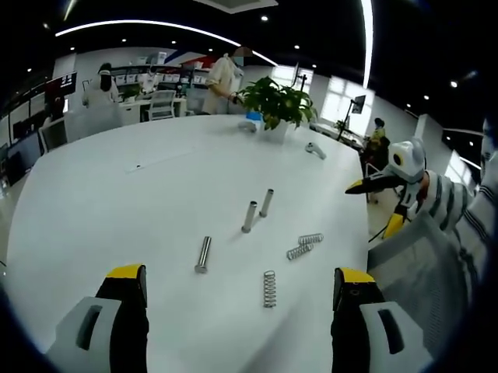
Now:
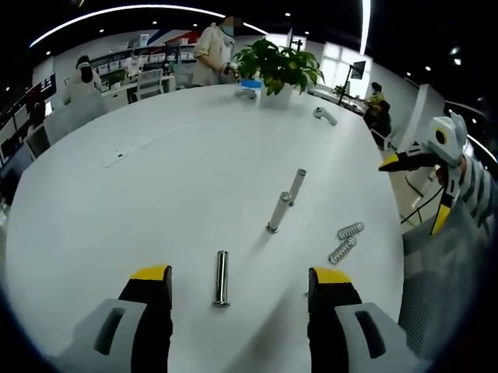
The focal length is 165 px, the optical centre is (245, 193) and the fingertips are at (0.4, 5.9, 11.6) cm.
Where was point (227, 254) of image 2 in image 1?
[211, 239]
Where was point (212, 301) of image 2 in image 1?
[195, 266]
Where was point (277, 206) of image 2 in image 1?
[248, 211]
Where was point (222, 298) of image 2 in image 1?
[204, 264]
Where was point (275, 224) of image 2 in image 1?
[247, 225]
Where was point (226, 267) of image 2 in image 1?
[208, 247]
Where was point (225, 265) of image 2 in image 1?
[209, 245]
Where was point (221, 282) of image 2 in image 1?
[204, 254]
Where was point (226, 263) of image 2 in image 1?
[209, 244]
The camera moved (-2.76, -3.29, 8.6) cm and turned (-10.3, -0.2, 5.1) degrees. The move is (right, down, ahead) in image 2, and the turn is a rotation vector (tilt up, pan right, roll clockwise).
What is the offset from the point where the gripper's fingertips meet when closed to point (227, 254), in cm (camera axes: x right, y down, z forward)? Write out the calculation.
Same point in image 1: (211, 239)
Lens distortion: small
Without the rotation = (211, 239) rotated by (10.3, 0.2, -5.1) degrees = (216, 211)
Parallax in y = 211 - 254 = -43 px
Pixels from centre = 211 - 193 = 18 px
Depth = (focal length · move down - pixels from centre · move ahead) / parallax = (165 · (-3.29) - 18 · 8.6) / (-43) = (-542.85 - 154.8) / (-43) = -697.65 / (-43) = 16.2 cm
Right of the camera ≈ -1.8 cm
Down from the camera ≈ 6.4 cm
Offset = (right, down, depth) - fingertips = (-1.8, 6.4, 16.2) - (0.4, 5.9, 11.6) = (-2.2, 0.5, 4.6) cm
Between the fingers? no
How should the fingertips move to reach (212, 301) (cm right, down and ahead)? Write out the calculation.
Same point in image 1: (195, 266)
Lens distortion: too large to triangulate
Estimated depth ≈ 13.0 cm
Right of the camera ≈ -3.2 cm
Down from the camera ≈ 10.4 cm
Offset = (right, down, depth) - fingertips = (-3.2, 10.4, 13.0) - (0.4, 5.9, 11.6) = (-3.6, 4.5, 1.4) cm
Between the fingers? no
